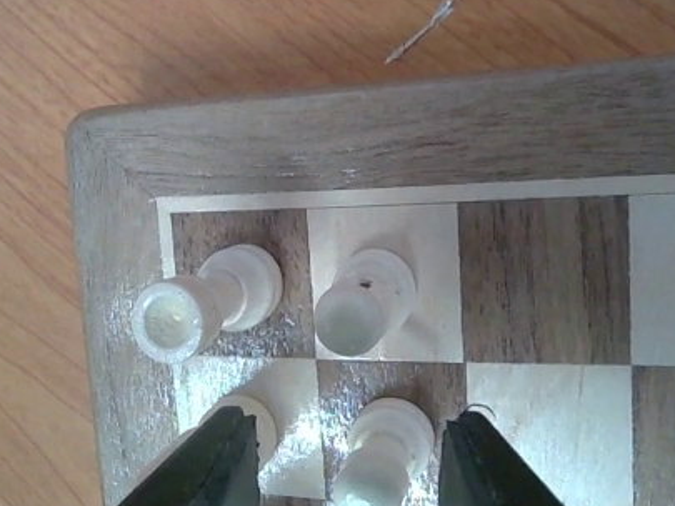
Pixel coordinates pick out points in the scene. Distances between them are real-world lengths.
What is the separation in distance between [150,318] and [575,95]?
8.1 cm

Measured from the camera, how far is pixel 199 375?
14.2cm

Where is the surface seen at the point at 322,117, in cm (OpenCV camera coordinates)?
(-0.3, -2.6, 12.4)

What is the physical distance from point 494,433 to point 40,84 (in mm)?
145

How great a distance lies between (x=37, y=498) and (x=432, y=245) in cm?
14.3

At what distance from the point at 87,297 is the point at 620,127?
0.376 feet

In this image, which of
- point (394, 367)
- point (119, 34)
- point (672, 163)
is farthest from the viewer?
point (119, 34)

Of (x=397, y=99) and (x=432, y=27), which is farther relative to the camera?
(x=432, y=27)

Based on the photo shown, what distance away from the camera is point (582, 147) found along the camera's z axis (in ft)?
0.368

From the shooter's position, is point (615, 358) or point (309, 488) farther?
point (309, 488)

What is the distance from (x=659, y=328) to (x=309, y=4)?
0.099 meters

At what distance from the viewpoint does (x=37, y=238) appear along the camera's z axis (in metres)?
0.176

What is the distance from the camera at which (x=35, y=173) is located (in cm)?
17.3

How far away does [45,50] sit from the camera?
166 millimetres

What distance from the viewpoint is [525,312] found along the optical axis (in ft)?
0.394

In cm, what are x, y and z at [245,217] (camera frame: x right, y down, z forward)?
(-1.8, -0.7, 13.2)

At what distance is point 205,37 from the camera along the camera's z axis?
0.154m

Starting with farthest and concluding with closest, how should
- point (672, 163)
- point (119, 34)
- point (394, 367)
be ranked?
point (119, 34) → point (394, 367) → point (672, 163)

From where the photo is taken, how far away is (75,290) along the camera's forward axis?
0.176m

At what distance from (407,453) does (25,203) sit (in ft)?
0.400

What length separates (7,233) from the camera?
0.585 feet

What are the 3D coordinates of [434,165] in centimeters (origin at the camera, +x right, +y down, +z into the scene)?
(1.8, -1.6, 12.0)
